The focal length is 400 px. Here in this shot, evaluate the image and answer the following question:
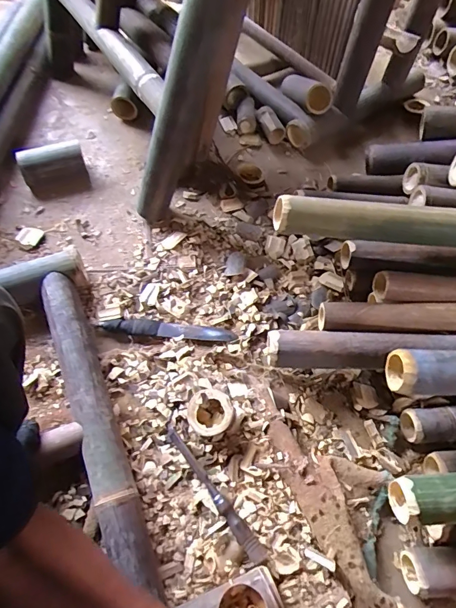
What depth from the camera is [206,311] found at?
0.814 m

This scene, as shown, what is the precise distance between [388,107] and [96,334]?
95.2 cm

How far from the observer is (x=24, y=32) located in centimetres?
104.6

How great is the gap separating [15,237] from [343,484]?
31.85 inches

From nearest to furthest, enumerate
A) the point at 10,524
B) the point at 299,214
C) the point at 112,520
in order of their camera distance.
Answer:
the point at 10,524 → the point at 112,520 → the point at 299,214

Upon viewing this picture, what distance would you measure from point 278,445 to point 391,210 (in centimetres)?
43.7

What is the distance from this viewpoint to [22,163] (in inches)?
35.61

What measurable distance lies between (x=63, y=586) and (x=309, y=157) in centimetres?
100.9

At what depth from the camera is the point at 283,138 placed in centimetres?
104.2

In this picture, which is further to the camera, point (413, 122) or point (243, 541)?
point (413, 122)

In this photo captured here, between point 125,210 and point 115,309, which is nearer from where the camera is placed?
point 115,309

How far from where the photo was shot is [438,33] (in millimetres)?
1214

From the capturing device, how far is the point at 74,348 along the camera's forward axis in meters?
0.697

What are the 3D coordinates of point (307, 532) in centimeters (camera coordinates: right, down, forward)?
(12.4, 35.6, 62.4)

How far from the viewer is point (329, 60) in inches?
40.93

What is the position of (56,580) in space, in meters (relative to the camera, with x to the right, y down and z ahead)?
(-0.150, 0.242, 0.351)

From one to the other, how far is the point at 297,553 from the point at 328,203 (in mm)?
546

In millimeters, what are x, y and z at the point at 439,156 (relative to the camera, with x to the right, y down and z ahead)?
(499, -348, 944)

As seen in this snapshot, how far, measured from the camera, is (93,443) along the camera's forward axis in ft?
2.052

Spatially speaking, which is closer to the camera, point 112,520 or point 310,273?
point 112,520

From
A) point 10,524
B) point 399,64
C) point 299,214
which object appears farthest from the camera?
point 399,64

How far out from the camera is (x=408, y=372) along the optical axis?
1.919 feet

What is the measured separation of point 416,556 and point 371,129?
3.286 feet
